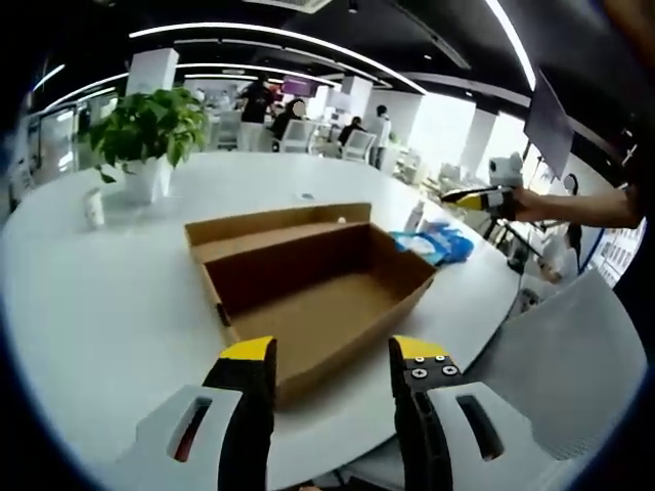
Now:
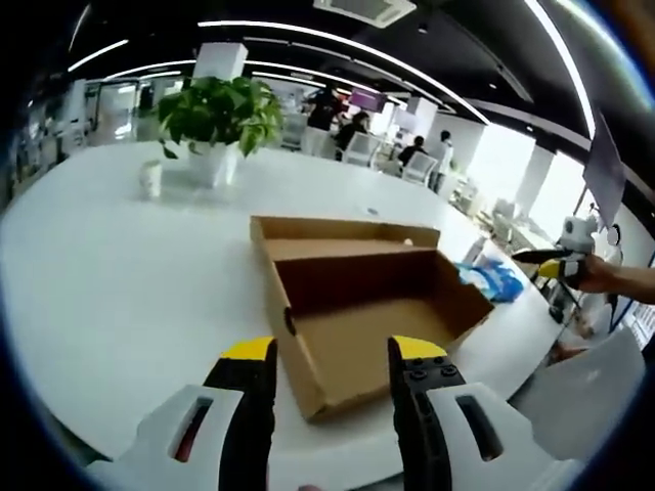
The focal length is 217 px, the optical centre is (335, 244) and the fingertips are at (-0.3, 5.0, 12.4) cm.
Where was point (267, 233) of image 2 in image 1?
[196, 239]
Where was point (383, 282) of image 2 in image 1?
[320, 264]
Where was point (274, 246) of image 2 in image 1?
[204, 249]
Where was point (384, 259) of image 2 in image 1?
[316, 241]
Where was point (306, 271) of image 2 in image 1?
[238, 267]
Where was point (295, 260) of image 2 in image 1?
[224, 259]
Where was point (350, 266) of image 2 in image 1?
[280, 254]
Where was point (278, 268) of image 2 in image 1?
[209, 270]
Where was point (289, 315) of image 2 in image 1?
[222, 311]
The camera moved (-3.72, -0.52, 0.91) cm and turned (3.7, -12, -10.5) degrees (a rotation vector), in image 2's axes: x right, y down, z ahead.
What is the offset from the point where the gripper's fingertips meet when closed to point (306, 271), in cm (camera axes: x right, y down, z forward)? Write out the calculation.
Match in image 1: (238, 267)
Lens distortion: too large to triangulate
Estimated depth ≈ 25.7 cm
Right of the camera = (x - centre x) · depth / focal length = (306 - 335) · 25.7 / 217 = -3.4 cm
Down from the camera = (y - centre y) · depth / focal length = (271 - 244) · 25.7 / 217 = 3.2 cm
Offset = (right, down, depth) - fingertips = (-3.4, 3.2, 25.7) - (-0.3, 5.0, 12.4) = (-3.1, -1.8, 13.3) cm
Would closing now pinch that exact spot? no
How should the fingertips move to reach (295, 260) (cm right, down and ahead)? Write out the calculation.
Match in image 1: (224, 259)
Lens distortion: too large to triangulate
Estimated depth ≈ 24.1 cm
Right of the camera = (x - centre x) · depth / focal length = (295 - 335) · 24.1 / 217 = -4.4 cm
Down from the camera = (y - centre y) · depth / focal length = (260 - 244) · 24.1 / 217 = 1.8 cm
Offset = (right, down, depth) - fingertips = (-4.4, 1.8, 24.1) - (-0.3, 5.0, 12.4) = (-4.1, -3.2, 11.7) cm
Would closing now pinch that exact spot? no
